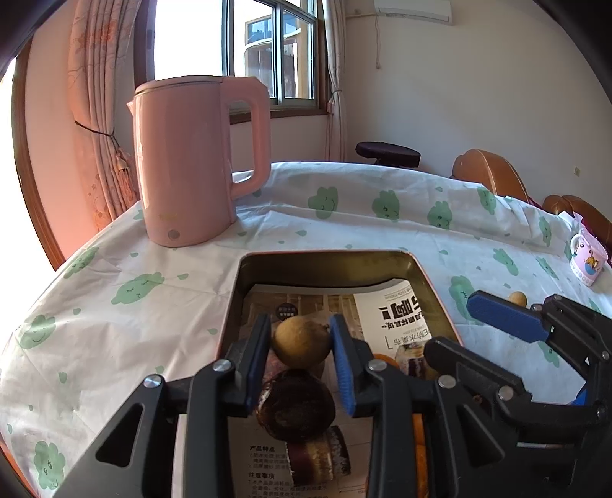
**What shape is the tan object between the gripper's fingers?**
It is round, like a small ball.

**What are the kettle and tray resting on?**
A table with a patterned cloth

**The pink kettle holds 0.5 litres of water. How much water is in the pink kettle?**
The pink kettle holds 0.5 litres of water.

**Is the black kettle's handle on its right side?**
The handle is on the right, but the kettle is pink, not black.

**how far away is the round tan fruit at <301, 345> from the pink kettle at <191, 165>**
A string stretched from the pink kettle at <191, 165> to the round tan fruit at <301, 345> would measure 240mm.

